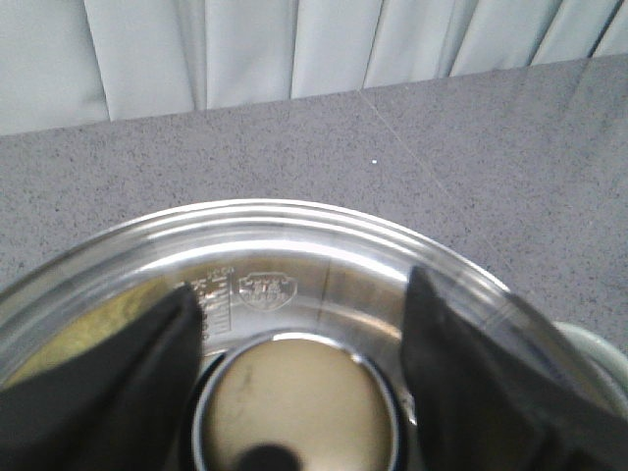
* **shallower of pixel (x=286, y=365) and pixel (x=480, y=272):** pixel (x=286, y=365)
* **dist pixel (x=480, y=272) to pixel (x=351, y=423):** 9 cm
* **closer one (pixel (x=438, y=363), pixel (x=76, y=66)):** pixel (x=438, y=363)
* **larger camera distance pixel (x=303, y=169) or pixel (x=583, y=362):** pixel (x=303, y=169)
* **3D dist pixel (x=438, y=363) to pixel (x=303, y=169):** 37 cm
